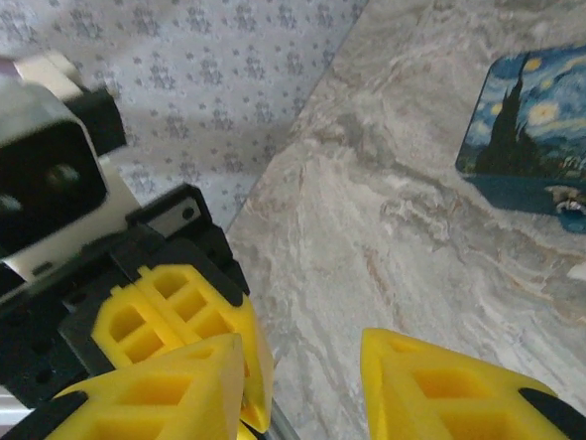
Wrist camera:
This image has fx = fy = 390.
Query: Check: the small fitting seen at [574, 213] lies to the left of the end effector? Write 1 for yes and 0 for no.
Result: 0
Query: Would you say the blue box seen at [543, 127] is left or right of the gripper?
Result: The answer is right.
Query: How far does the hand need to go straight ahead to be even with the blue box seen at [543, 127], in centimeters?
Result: About 23.2 cm, forward only.
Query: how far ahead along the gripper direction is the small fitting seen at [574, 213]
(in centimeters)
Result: 20.2 cm or so.
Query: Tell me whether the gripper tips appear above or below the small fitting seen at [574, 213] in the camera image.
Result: The gripper tips appear below the small fitting seen at [574, 213] in the camera image.
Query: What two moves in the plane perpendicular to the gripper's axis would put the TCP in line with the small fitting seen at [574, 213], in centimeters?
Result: The gripper should go 21.8 cm to the right and 6.9 cm down.
